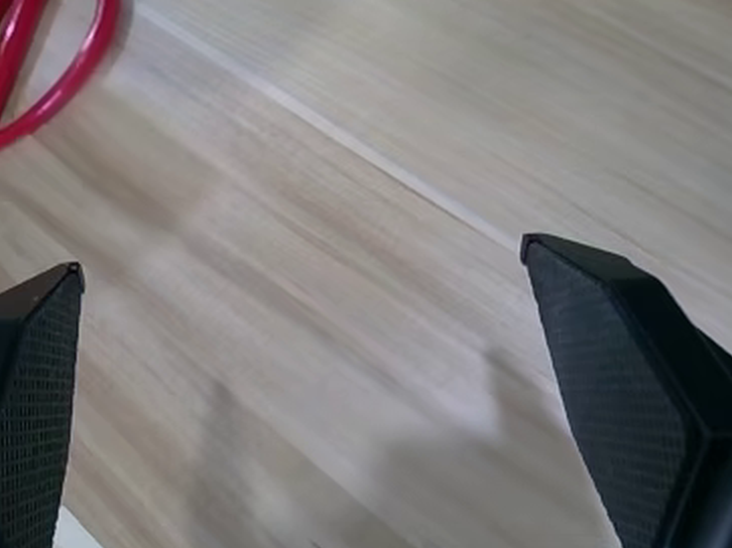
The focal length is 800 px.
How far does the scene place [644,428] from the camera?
96mm

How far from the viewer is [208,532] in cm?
21.7

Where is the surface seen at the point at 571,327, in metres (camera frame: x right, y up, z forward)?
(0.029, -0.007, 0.118)

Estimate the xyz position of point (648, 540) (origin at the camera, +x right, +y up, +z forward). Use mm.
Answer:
(31, -30, 95)

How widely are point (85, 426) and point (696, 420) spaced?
0.187 meters

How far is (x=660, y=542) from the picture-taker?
0.305 feet

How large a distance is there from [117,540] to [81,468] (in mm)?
23

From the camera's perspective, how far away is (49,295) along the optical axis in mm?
111

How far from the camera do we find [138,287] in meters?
0.236

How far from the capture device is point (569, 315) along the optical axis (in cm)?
11.8

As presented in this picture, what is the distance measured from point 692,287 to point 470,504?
0.079 meters

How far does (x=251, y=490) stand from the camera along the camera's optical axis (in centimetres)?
21.7

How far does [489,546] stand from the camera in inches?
8.12

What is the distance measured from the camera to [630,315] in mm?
101

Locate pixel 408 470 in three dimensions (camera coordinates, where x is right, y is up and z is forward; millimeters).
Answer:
(10, -51, 213)
